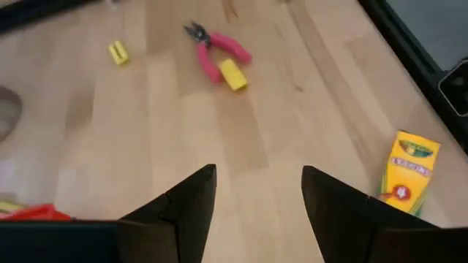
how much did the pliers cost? i can't tell what the pliers cost from a photo.
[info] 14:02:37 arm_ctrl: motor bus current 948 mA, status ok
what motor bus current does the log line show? the log shows a motor bus current of 948 mA.
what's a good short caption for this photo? gripper over a cluttered wooden table
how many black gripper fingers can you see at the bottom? there are two gripper fingers.
Could you tell me whether the yellow stub seen at (232,73) would fit into a gap 0.56 inches wide? no
